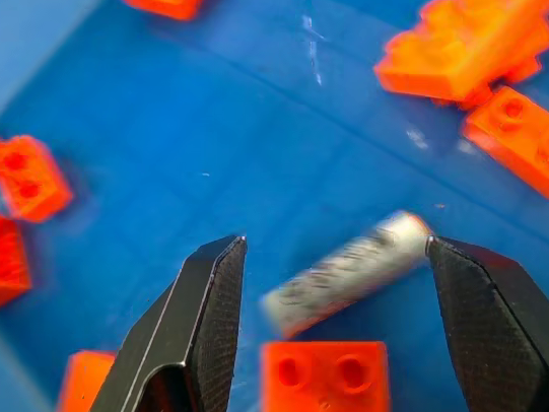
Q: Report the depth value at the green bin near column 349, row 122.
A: no green bin in view
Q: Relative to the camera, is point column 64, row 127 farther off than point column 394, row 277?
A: yes
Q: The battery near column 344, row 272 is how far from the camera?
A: 113 mm
